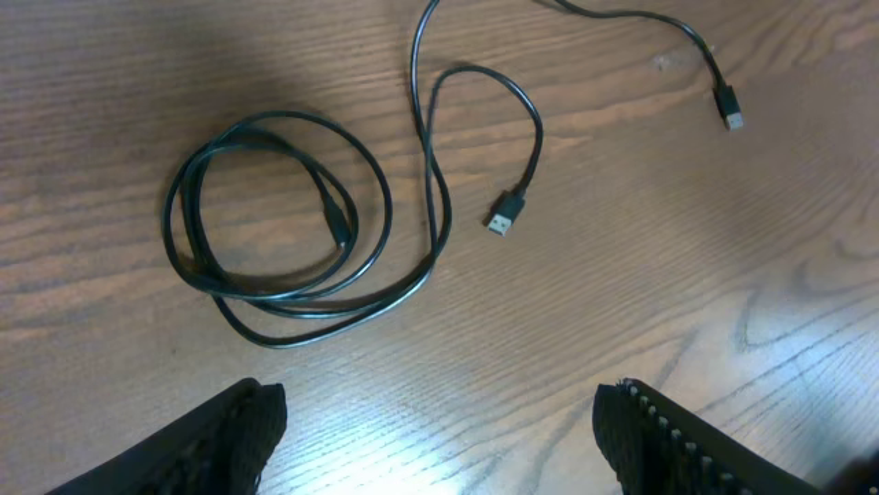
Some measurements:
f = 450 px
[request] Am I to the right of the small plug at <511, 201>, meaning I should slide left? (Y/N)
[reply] N
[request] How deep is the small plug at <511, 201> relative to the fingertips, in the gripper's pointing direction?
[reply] around 23 centimetres
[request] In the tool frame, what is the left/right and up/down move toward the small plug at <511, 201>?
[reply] 5 centimetres right, 4 centimetres down
